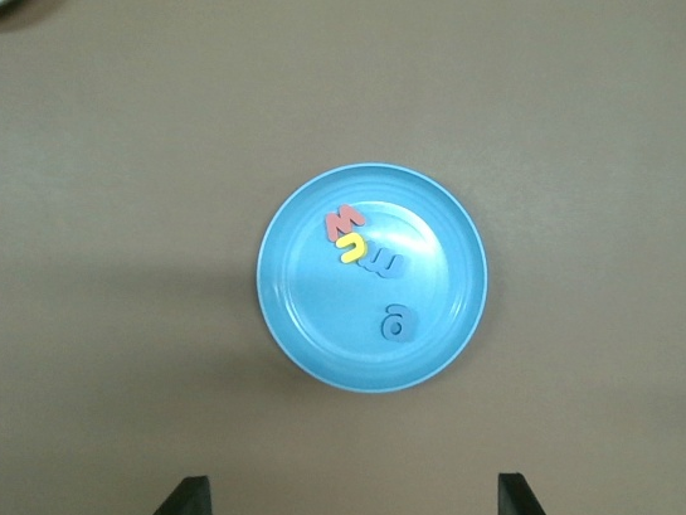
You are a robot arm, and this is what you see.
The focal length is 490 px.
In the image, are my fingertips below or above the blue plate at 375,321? Below
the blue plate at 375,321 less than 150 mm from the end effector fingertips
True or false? False
